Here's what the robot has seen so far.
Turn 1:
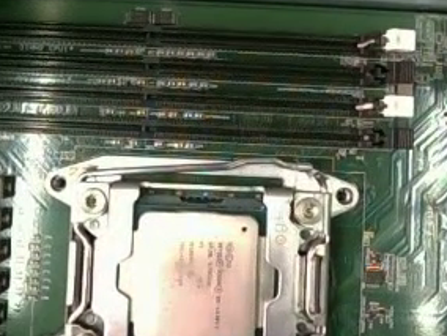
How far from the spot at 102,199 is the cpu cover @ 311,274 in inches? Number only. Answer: 2.8
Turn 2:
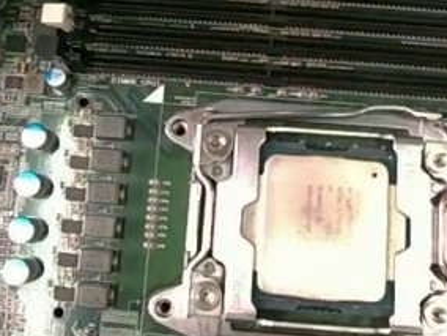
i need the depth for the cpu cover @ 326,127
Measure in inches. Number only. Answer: 7.8
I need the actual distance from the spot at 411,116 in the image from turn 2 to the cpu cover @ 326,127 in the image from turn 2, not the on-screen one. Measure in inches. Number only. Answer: 1.1
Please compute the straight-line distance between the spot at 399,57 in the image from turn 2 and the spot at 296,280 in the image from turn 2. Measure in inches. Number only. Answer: 3.1
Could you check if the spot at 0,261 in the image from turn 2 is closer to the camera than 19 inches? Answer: yes
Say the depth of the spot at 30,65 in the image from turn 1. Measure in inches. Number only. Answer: 8.0
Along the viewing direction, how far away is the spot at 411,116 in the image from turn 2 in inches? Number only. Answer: 7.9
